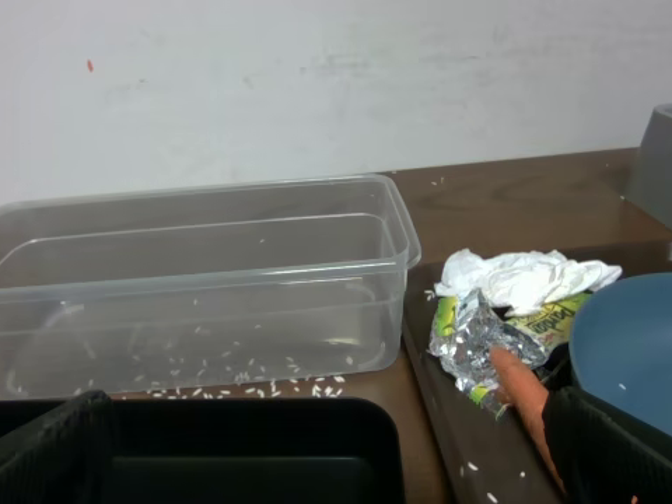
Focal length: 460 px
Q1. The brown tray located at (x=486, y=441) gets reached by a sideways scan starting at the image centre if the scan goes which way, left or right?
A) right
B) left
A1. A

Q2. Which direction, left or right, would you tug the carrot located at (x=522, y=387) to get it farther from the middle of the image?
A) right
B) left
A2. A

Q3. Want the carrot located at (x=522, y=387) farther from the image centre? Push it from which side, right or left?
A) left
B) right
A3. A

